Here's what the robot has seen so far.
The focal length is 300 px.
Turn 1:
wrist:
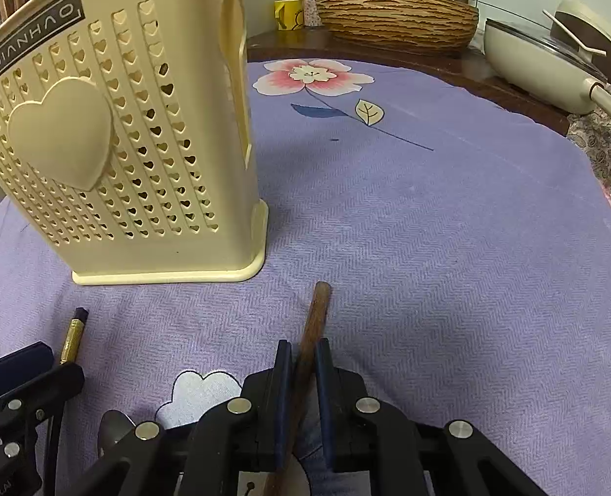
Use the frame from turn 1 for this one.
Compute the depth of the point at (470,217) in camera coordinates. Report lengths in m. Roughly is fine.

Roughly 0.17 m.

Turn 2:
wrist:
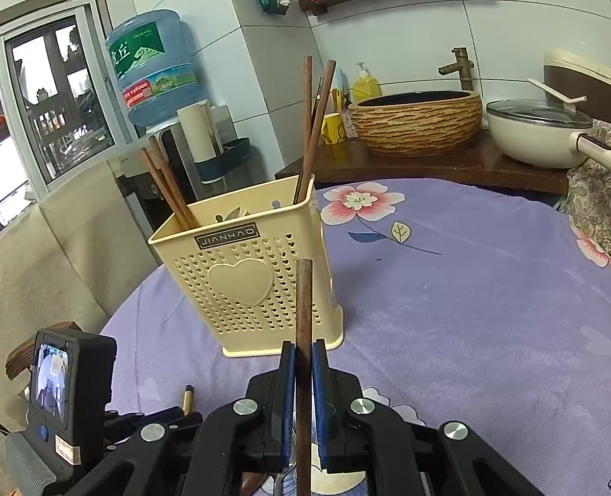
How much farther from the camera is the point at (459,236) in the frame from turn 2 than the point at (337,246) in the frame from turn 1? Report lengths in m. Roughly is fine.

0.21 m.

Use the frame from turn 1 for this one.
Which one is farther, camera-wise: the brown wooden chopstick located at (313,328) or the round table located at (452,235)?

The round table.

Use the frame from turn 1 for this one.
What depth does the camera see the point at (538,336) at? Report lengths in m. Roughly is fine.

Roughly 0.12 m.

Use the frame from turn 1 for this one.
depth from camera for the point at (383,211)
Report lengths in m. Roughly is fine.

Roughly 0.18 m.

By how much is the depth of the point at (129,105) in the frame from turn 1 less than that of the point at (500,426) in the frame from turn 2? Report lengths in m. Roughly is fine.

0.08 m.

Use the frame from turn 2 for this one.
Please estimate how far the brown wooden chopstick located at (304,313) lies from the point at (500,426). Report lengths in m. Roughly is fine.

Roughly 0.18 m.

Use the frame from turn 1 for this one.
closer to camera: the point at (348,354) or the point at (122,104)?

The point at (122,104).

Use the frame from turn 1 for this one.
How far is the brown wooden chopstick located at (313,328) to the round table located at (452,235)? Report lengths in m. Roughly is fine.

Roughly 0.10 m.

